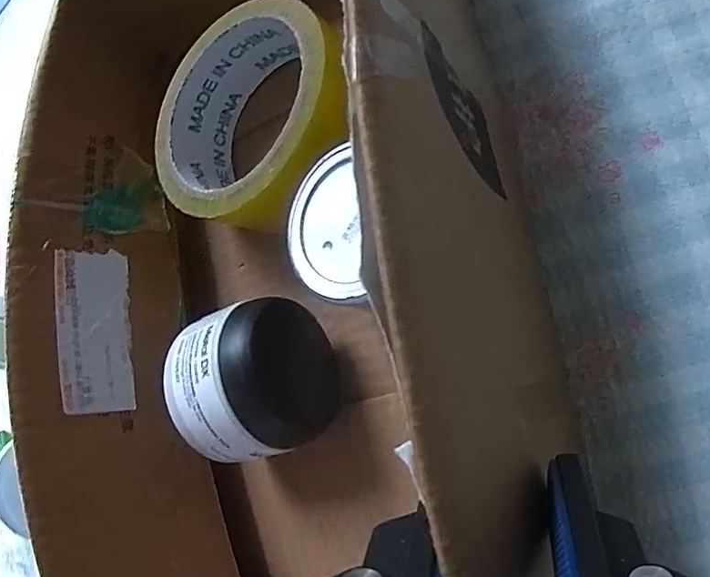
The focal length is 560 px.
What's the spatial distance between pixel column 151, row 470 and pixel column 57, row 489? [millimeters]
approx. 57 mm
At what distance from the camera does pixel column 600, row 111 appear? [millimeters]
approx. 240 mm
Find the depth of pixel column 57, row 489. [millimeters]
approx. 239 mm
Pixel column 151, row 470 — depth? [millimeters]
approx. 283 mm
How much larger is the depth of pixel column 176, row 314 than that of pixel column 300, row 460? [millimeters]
approx. 54 mm
